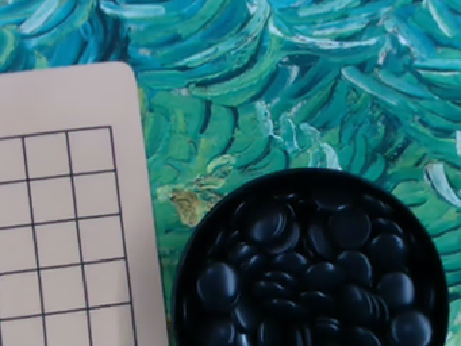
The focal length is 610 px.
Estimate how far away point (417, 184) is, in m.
0.331
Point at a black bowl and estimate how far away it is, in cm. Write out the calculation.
Location: (311, 299)
Edges: (177, 280), (447, 290)
Span in the image = √((447 − 177)² + (290 − 280)²) = 270 px
Physical span ≈ 11.7 cm
Distance from the camera = focal length × physical span ÷ span in the image = 610 × 11.7 ÷ 270 = 26.4 cm
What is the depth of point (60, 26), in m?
0.328
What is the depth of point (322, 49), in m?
0.332
